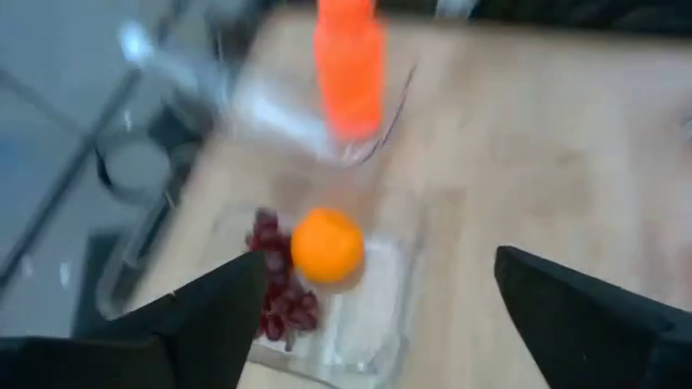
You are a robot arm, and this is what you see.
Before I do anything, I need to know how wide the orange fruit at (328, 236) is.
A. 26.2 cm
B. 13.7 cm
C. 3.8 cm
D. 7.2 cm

D.

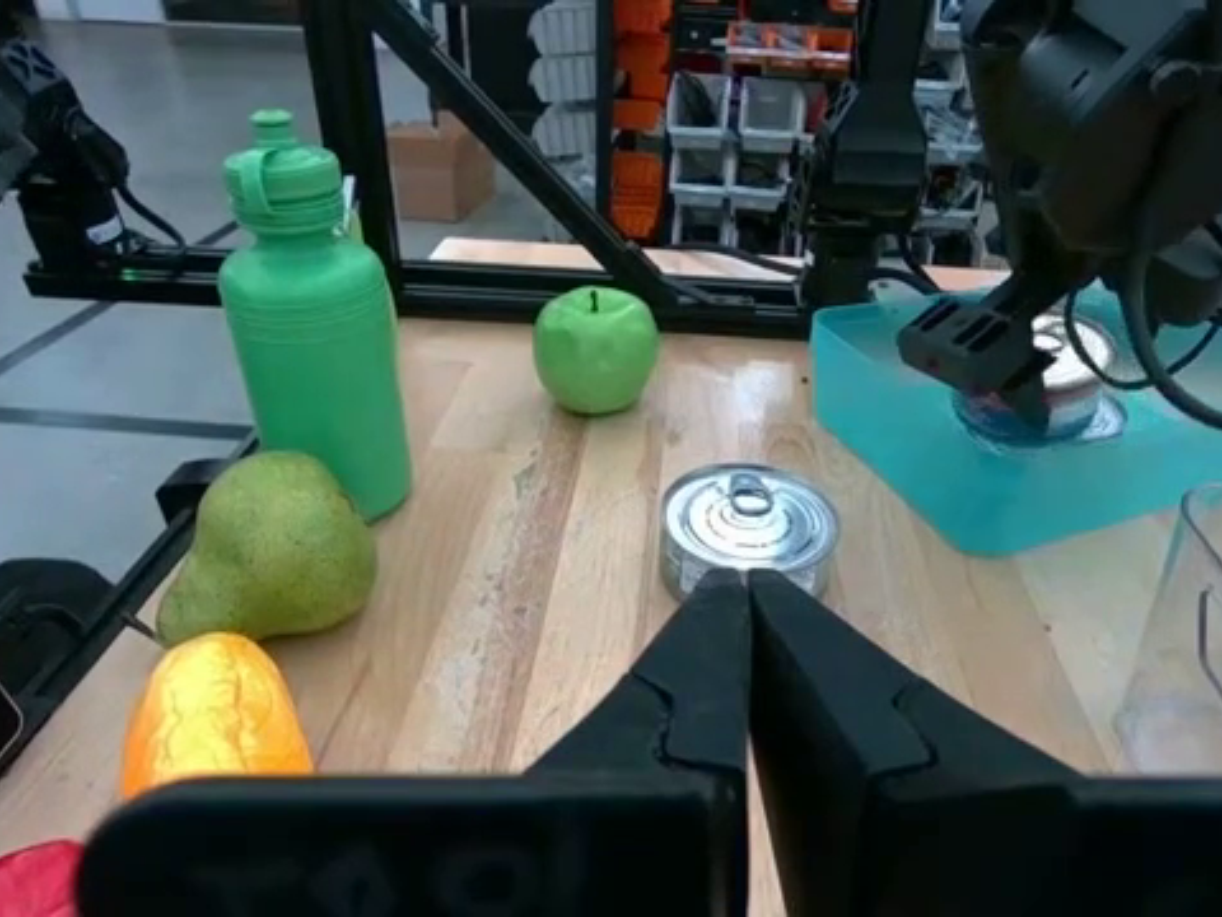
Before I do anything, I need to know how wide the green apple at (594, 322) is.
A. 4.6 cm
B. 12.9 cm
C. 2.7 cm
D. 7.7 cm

D.

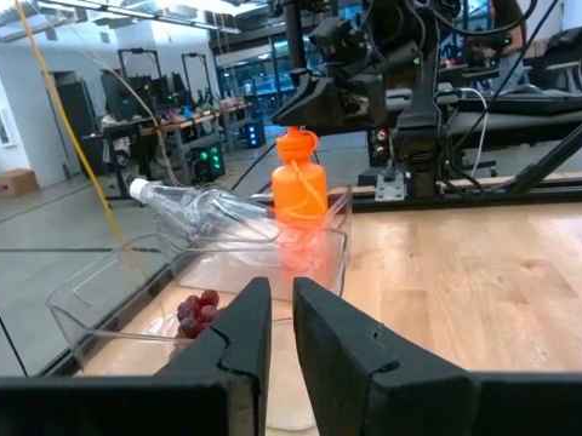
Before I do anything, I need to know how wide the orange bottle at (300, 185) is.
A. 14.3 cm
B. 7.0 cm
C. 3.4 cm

B.

